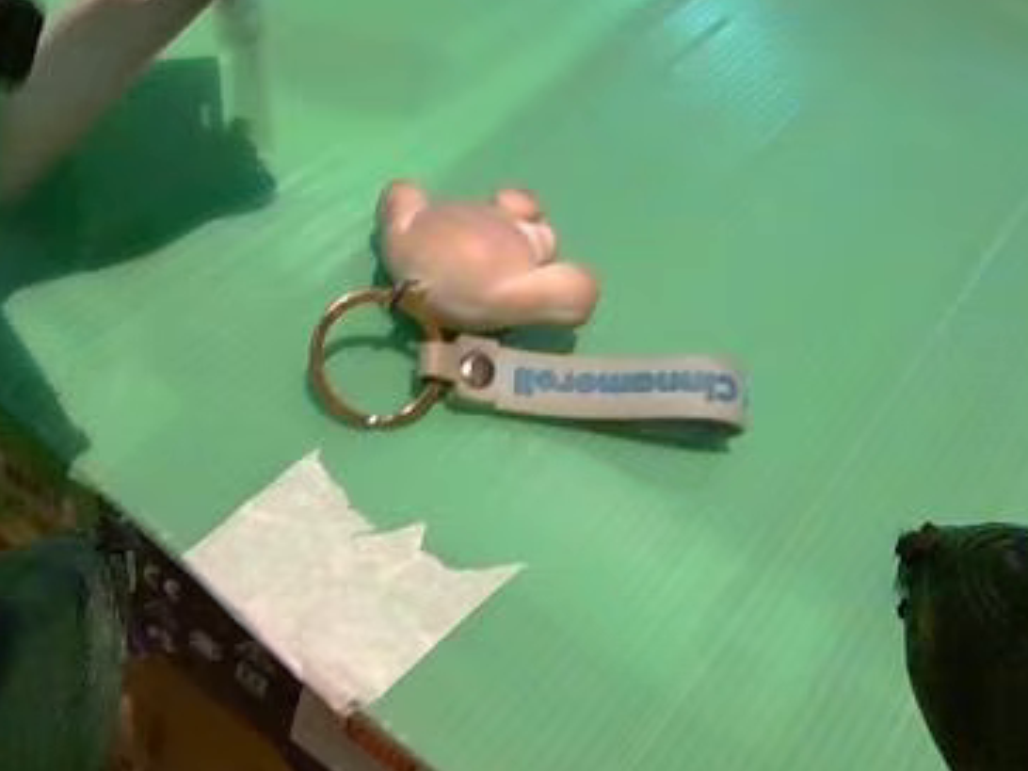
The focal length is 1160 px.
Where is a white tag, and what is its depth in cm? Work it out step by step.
Position in the image: (704, 391)
Edge pixels: (423, 370), (746, 396)
Span in the image = √((746 − 423)² + (396 − 370)²) = 324 px
Actual span ≈ 7.1 cm
Depth = focal length × actual span ÷ span in the image = 1160 × 7.1 ÷ 324 = 25.4 cm
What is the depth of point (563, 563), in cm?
23.7
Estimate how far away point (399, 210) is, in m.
0.264
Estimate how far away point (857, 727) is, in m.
0.224
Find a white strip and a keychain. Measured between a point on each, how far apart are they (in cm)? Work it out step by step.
White strip: at (345, 600), depth ≈ 22.5 cm
Keychain: at (473, 264), depth ≈ 24.8 cm
Gap across the image ≈ 7.4 cm
Depth gap = 24.8 − 22.5 = 2.3 cm
Total distance = √(gap across the image² + depth gap²) = √(7.4² + 2.3²) = 7.7 cm
